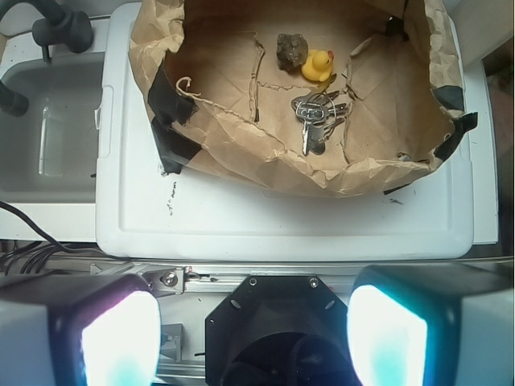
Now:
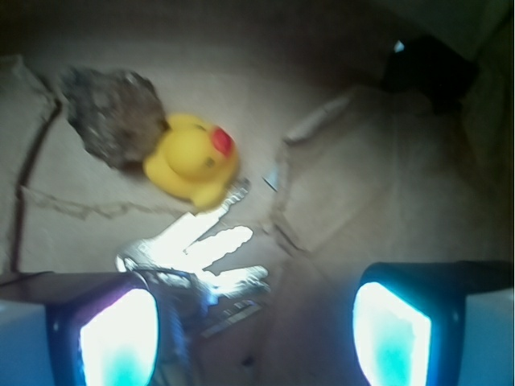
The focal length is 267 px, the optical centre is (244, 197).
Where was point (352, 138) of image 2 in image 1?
[375, 56]
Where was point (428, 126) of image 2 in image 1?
[404, 47]
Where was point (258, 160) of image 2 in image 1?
[339, 66]
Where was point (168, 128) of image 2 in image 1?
[309, 54]
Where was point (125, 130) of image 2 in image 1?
[300, 53]
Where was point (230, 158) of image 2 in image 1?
[332, 62]
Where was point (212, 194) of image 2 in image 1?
[326, 76]
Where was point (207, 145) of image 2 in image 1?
[327, 55]
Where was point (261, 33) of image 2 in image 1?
[337, 19]
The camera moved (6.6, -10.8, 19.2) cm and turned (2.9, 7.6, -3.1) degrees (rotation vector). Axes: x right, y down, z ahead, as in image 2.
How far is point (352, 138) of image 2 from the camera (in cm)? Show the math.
Match in image 1: (375, 56)
Lens distortion: too large to triangulate
Depth by eye ≈ 11.1 cm
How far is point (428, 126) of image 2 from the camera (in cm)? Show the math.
Match in image 1: (404, 47)
Lens distortion: too large to triangulate
Depth by eye ≈ 10.2 cm
